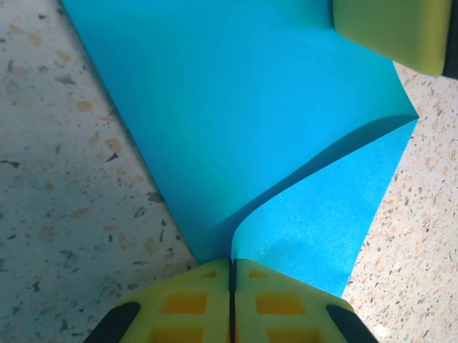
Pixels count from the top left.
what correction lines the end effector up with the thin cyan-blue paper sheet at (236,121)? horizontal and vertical 0.0 inches right, 1.9 inches up
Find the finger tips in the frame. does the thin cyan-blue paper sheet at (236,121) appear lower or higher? higher
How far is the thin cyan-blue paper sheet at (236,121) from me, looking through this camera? 3.3 inches
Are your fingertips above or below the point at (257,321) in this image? above
